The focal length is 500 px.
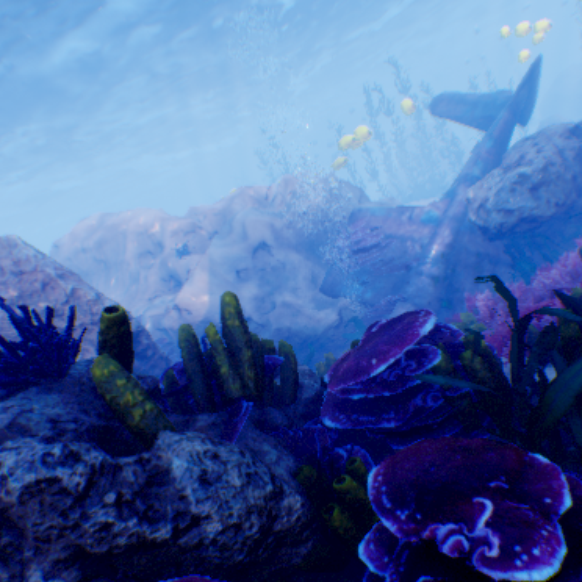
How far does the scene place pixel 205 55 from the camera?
3053 cm

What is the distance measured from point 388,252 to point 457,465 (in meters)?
10.5

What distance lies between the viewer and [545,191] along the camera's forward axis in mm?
9439

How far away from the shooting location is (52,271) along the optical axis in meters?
8.08

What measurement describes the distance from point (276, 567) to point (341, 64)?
2070 inches

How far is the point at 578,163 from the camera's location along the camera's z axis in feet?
34.8

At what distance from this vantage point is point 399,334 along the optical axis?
3.35 metres

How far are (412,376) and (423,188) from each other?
29.1 m

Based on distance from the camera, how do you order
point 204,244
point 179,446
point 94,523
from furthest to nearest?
point 204,244, point 179,446, point 94,523

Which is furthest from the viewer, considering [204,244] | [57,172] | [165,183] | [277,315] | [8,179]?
[165,183]

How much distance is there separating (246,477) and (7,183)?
42.8 metres

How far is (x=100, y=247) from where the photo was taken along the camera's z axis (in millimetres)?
16779

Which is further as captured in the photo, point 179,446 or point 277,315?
point 277,315

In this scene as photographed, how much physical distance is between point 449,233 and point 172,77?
83.7 ft

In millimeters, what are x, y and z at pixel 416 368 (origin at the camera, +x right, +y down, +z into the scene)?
(852, 532, 3297)

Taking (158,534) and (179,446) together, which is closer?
(158,534)

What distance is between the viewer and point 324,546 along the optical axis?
2.74 metres

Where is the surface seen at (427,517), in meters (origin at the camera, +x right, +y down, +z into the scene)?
(0.50, 0.82, 1.73)

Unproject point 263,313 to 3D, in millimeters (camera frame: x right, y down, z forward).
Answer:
(-636, 602, 12156)

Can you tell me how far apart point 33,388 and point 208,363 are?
1.23 meters

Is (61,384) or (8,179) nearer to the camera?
(61,384)

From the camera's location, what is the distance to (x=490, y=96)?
14913 millimetres

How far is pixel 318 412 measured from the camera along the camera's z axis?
391 cm
